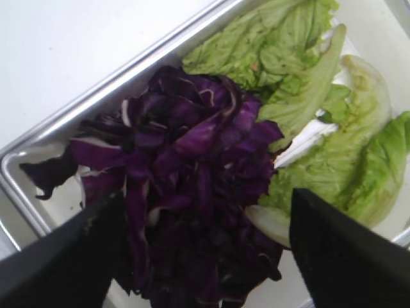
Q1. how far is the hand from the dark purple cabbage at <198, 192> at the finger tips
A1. 41 mm.

